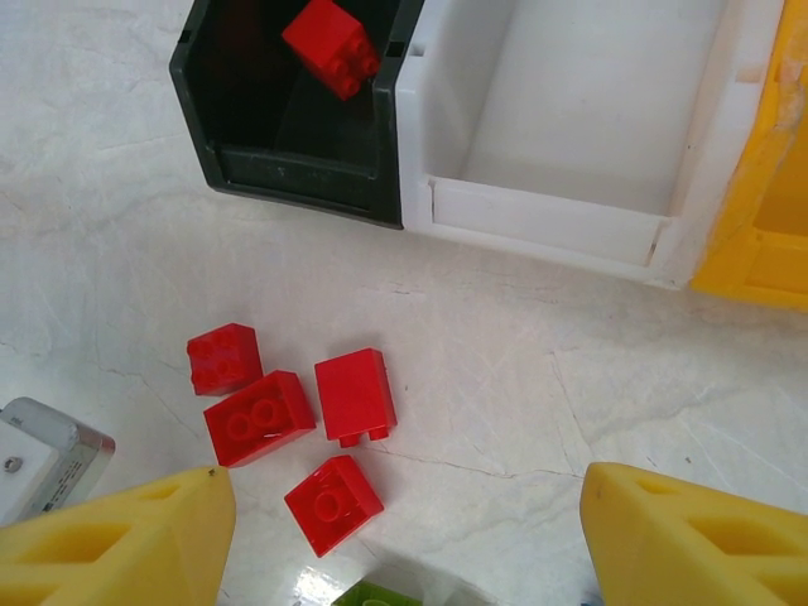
Which side should I shove the white bin at pixel (544,215) from, right or left, so it slides out of the frame across the more distant side edge?

right

If only the left half of the picture were blacked out, would the white bin at pixel (544,215) be mostly blacked out too?

no

